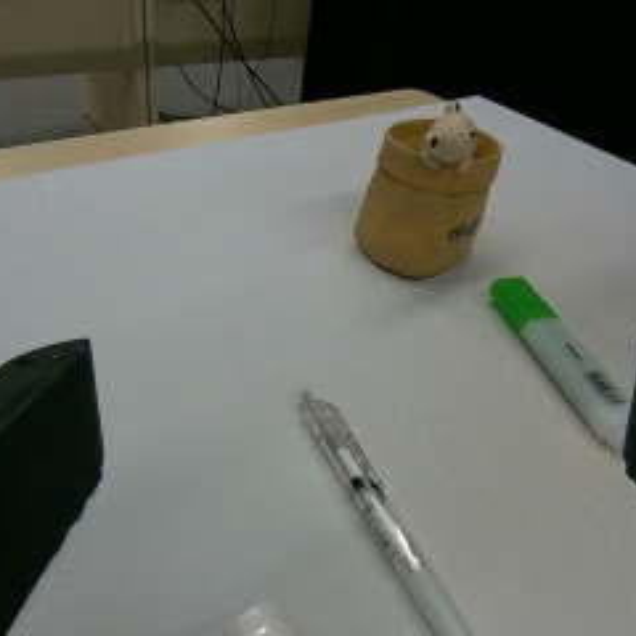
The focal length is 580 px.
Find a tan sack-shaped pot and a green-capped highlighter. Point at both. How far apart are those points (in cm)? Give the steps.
Tan sack-shaped pot: pixel (427, 200), depth: about 32.8 cm
Green-capped highlighter: pixel (560, 356), depth: about 29.7 cm
Offset across the image: about 10.7 cm
Depth offset = 32.8 - 29.7 = 3.1 cm
Distance = sqrt(offset across the image^2 + depth offset^2) = sqrt(10.7^2 + 3.1^2) = 11.1 cm
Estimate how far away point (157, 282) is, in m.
0.33
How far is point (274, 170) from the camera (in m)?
0.46
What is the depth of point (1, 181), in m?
0.39
